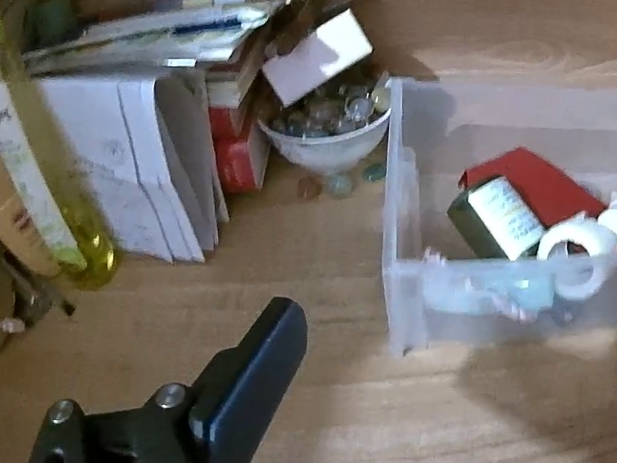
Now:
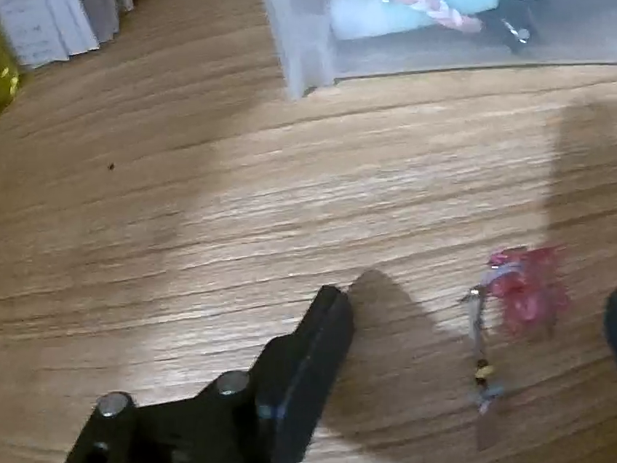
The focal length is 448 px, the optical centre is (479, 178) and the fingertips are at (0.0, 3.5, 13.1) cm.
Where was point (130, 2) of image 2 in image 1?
[226, 214]
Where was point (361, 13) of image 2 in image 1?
[449, 298]
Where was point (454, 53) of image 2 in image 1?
[516, 330]
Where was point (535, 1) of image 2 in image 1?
[579, 300]
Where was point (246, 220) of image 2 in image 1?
[367, 451]
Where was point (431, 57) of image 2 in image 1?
[499, 332]
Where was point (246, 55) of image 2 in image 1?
[349, 307]
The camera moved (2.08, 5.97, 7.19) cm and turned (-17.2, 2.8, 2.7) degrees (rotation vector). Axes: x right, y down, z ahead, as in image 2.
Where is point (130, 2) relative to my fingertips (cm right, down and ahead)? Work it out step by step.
Same point in image 1: (226, 214)
Lens distortion: too large to triangulate
Depth by eye ≈ 19.5 cm
Right of the camera ≈ -21.3 cm
Down from the camera ≈ -10.7 cm
From the fingertips = (right, down, depth) − fingertips = (-21.3, -10.7, 19.5) − (0.0, 3.5, 13.1) = (-21.3, -14.2, 6.4) cm
If I closed now, would that point be between the fingertips? no
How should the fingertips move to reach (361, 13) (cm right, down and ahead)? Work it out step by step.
Same point in image 1: (449, 298)
Lens distortion: too large to triangulate
Depth by eye ≈ 14.6 cm
Right of the camera ≈ -4.2 cm
Down from the camera ≈ -5.8 cm
From the fingertips = (right, down, depth) − fingertips = (-4.2, -5.8, 14.6) − (0.0, 3.5, 13.1) = (-4.2, -9.3, 1.5) cm
If I closed now, would that point be between the fingertips? no
